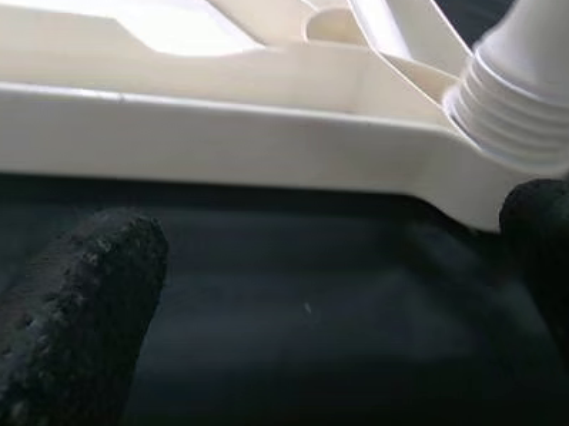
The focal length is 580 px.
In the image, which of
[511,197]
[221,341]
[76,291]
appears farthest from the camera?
[221,341]

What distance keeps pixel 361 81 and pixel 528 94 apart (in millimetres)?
66

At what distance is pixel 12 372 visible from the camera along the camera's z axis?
59 mm

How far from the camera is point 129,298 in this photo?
8.5 cm

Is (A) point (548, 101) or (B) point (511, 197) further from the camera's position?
(A) point (548, 101)

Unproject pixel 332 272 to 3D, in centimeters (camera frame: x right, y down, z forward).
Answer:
(1.7, 2.1, 21.4)

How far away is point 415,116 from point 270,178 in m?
0.063

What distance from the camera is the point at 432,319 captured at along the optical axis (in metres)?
0.212

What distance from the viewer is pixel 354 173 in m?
0.226

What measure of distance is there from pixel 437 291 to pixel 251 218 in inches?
2.94

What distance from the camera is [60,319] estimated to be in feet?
0.217

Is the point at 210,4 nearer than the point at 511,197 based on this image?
No

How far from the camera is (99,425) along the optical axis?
0.074 meters

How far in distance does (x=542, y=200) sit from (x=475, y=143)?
0.431ft

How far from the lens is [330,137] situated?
0.683 feet

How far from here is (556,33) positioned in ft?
0.621

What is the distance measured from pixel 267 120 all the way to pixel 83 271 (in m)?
0.130

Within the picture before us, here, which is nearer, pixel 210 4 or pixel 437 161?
pixel 437 161

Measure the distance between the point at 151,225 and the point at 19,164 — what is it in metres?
0.122

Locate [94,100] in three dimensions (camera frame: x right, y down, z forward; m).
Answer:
(-0.059, -0.035, 0.181)

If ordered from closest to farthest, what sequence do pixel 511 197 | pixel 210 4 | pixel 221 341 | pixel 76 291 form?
pixel 76 291 → pixel 511 197 → pixel 221 341 → pixel 210 4

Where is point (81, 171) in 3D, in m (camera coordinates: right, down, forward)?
(-0.069, -0.014, 0.200)

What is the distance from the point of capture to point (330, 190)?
0.783ft
